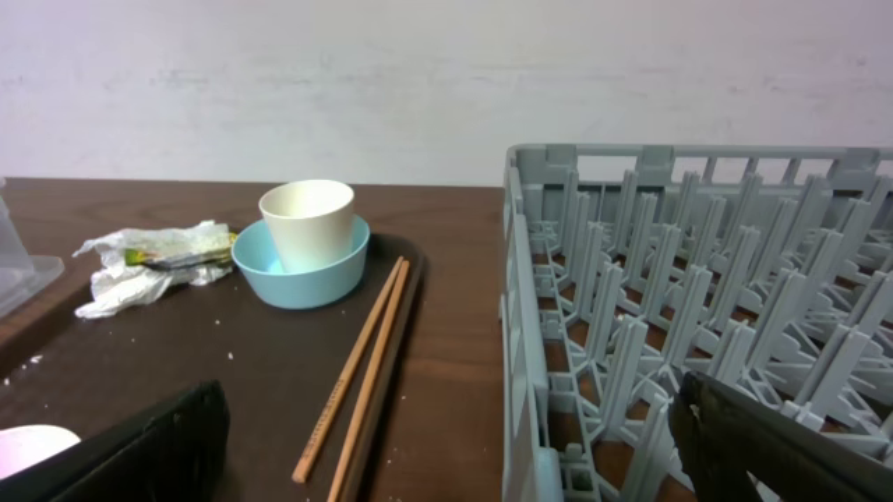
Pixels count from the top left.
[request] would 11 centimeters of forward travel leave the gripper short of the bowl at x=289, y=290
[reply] Yes.
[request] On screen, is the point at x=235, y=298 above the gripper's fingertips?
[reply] Yes.
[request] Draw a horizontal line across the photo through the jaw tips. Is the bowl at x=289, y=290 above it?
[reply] Yes.
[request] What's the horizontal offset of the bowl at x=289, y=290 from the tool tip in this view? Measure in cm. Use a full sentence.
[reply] To line the gripper up with the bowl at x=289, y=290, it needs to move 12.5 centimeters left.
